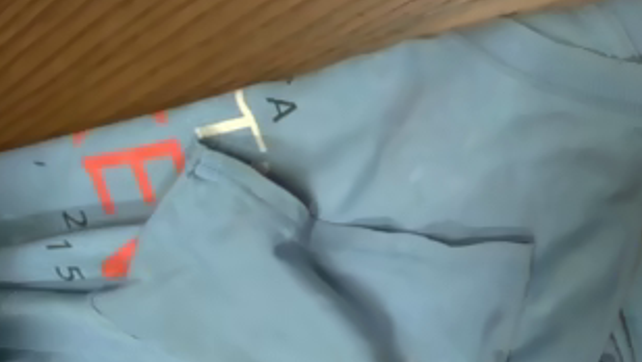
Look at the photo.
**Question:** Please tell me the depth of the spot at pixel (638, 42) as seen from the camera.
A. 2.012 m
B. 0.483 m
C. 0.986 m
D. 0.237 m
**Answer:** D

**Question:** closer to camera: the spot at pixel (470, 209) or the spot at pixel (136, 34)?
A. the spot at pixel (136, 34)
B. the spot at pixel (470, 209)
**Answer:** B

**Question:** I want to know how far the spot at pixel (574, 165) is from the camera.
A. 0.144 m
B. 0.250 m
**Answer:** B

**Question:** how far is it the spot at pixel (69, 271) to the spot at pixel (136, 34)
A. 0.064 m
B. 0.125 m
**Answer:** B

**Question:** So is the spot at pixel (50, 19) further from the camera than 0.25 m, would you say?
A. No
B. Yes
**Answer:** B

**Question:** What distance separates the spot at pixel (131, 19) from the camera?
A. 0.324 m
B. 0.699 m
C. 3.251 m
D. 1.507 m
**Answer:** A

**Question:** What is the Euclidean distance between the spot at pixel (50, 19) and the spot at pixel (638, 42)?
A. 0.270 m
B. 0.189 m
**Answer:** A

